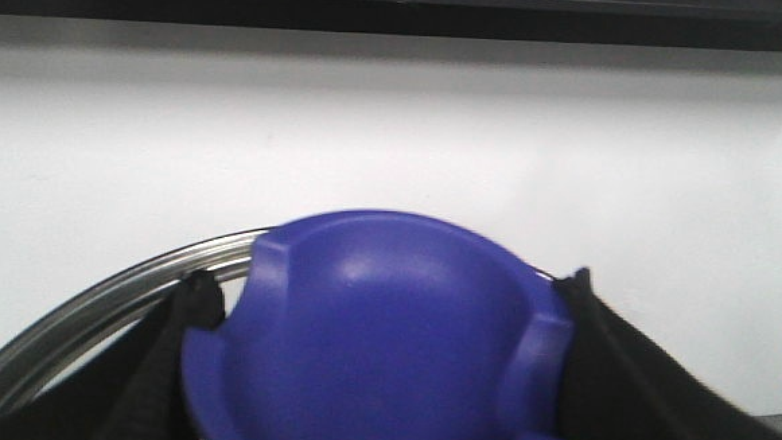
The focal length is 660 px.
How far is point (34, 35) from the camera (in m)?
0.353
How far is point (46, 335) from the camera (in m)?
0.231
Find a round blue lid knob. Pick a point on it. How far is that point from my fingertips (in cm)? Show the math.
Where the fingertips would meet: at (384, 320), depth ~ 11.6 cm
Round blue lid knob: at (388, 347), depth ~ 11.2 cm
Ahead = object depth - fingertip depth = 11.2 - 11.6 = -0.4 cm
Right of the fingertips ~ 0.1 cm
Down from the fingertips ~ 0.3 cm
Total distance = sqrt(ahead**2 + right**2 + down**2) = sqrt((-0.4)**2 + 0.1**2 + 0.3**2) = 0.5 cm
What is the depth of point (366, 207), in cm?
42.0
